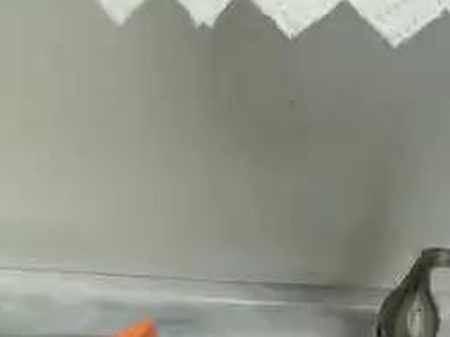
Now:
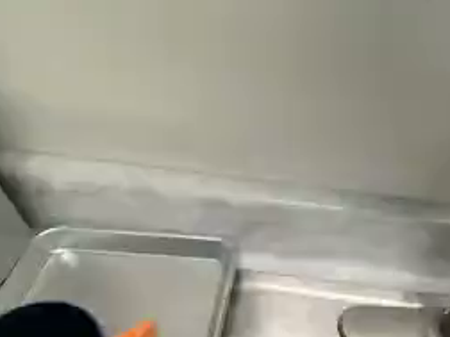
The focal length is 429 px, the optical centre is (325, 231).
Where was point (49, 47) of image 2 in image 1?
out of view
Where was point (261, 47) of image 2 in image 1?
[140, 153]
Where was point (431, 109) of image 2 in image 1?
[318, 202]
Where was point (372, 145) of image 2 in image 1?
[268, 237]
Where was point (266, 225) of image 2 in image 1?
[170, 323]
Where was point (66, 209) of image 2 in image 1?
out of view
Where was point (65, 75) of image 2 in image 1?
out of view
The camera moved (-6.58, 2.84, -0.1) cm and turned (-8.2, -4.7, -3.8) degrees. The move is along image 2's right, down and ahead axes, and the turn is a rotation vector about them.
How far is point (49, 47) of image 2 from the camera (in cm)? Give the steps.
In image 1: out of view, so can't triangulate
Depth ≈ 37.7 cm
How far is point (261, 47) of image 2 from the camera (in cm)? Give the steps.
In image 1: (140, 153)
Lens distortion: small
Without the rotation = (140, 153) rotated by (8.2, 4.7, 3.8) degrees = (182, 80)
Shift in x = 182 − 261 = -79 px
Pixels from centre = 182 − 325 = -143 px
Depth = (focal length × move right − pixels from centre × move ahead) ÷ shift = (429 × (-6.58) − (-143) × (-0.1)) ÷ (-79) = (-2822.82 − 14.3) ÷ (-79) = -2837.12 ÷ (-79) = 35.9 cm
